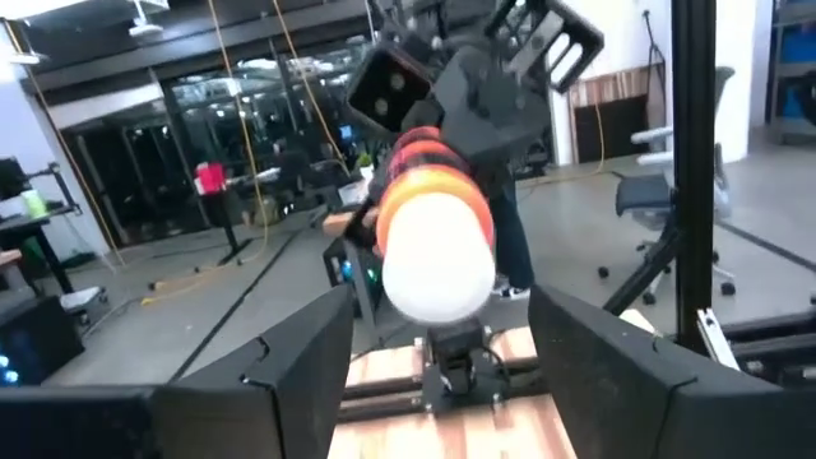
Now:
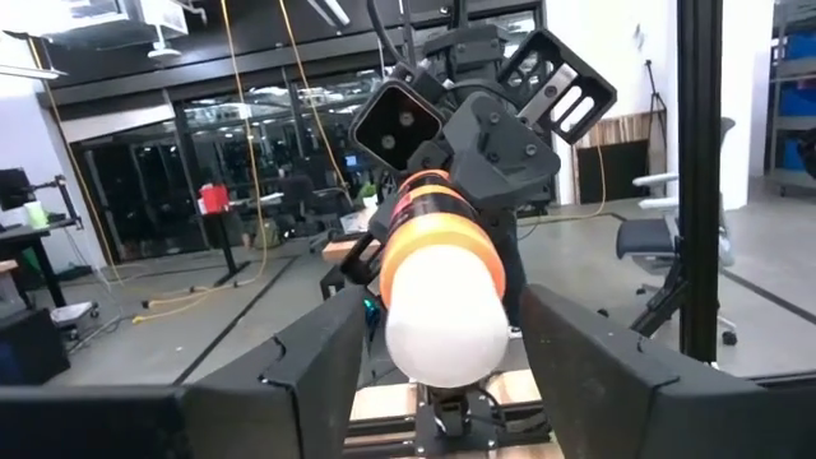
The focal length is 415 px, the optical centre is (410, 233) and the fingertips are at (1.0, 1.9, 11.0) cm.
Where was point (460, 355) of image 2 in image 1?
[453, 299]
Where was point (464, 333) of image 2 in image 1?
[457, 284]
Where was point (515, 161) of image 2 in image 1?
[506, 114]
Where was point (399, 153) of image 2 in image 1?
[392, 116]
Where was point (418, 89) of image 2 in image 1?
[408, 50]
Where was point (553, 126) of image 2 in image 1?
[544, 79]
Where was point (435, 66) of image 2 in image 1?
[425, 25]
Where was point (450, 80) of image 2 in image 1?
[439, 39]
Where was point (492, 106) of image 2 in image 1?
[481, 61]
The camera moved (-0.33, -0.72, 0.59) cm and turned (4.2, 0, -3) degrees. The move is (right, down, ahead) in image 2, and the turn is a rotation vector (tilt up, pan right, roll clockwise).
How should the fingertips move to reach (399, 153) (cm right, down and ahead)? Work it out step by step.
In image 1: (392, 116)
Lens distortion: small
Without the rotation = (392, 116) rotated by (-4.2, 0, 3) degrees = (398, 147)
Parallax in y = 147 − 153 = -6 px, too small to triangulate
Depth by eye ≈ 26.0 cm
Right of the camera = (x − centre x) × depth ÷ focal length = (399 − 410) × 26.0 ÷ 415 = -0.7 cm
Down from the camera = (y − centre y) × depth ÷ focal length = (153 − 233) × 26.0 ÷ 415 = -5.0 cm
Offset = (right, down, depth) − fingertips = (-0.7, -5.0, 26.0) − (1.0, 1.9, 11.0) = (-1.7, -6.9, 15.0) cm
Between the fingers? no
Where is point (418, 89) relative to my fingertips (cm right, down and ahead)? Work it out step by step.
In image 1: (408, 50)
Lens distortion: small
Without the rotation = (408, 50) rotated by (-4.2, 0, 3) degrees = (417, 85)
Parallax in y = 85 − 89 = -4 px, too small to triangulate
Depth by eye ≈ 25.2 cm
Right of the camera = (x − centre x) × depth ÷ focal length = (418 − 410) × 25.2 ÷ 415 = 0.5 cm
Down from the camera = (y − centre y) × depth ÷ focal length = (89 − 233) × 25.2 ÷ 415 = -8.7 cm
Offset = (right, down, depth) − fingertips = (0.5, -8.7, 25.2) − (1.0, 1.9, 11.0) = (-0.5, -10.6, 14.2) cm
Between the fingers? no
